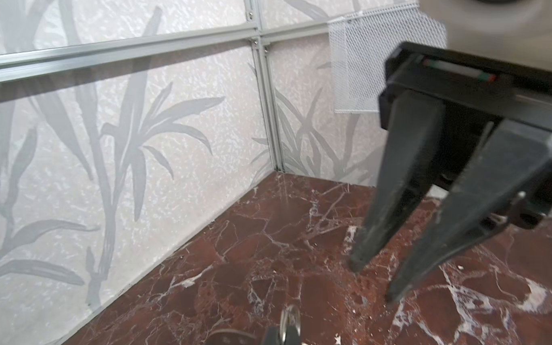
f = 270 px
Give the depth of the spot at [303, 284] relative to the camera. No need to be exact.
46 centimeters or so.

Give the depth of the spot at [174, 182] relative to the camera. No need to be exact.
64 centimeters or so.

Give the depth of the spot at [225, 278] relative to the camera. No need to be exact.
51 centimeters or so.

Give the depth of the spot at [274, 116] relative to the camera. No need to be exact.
88 centimeters or so.

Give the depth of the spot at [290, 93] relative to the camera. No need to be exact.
82 centimeters or so.

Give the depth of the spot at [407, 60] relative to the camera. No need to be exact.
13 centimeters or so.

